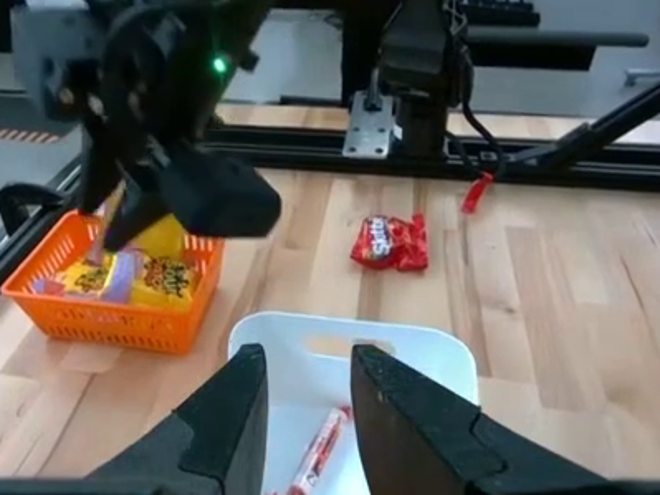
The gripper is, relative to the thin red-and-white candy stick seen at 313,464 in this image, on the left.
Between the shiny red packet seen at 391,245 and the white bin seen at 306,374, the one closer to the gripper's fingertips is the white bin.
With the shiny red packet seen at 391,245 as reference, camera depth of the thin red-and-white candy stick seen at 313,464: closer.
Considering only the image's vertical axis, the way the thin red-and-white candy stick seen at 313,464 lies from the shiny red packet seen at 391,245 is down.
